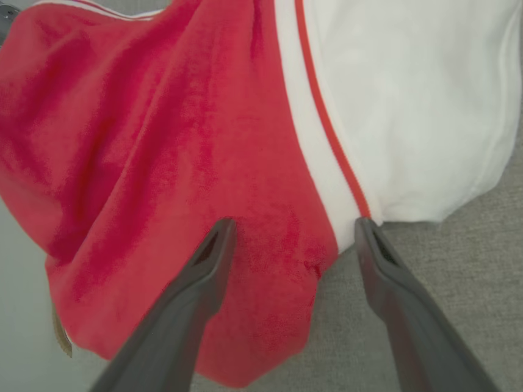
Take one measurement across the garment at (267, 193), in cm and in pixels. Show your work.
Actual size ~ 19.8 cm
Endpoints: (0, 193), (481, 193)
Apparent size = 481 - 0 = 481 px
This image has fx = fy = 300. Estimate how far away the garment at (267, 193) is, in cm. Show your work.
Depth = focal length * actual size / apparent size = 300 * 19.8 / 481 = 12.3 cm
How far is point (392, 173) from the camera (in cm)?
10.7
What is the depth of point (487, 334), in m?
0.111
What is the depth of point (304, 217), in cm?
11.0
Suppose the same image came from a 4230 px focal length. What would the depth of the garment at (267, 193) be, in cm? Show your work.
Depth = focal length * actual size / apparent size = 4230 * 19.8 / 481 = 174.1 cm
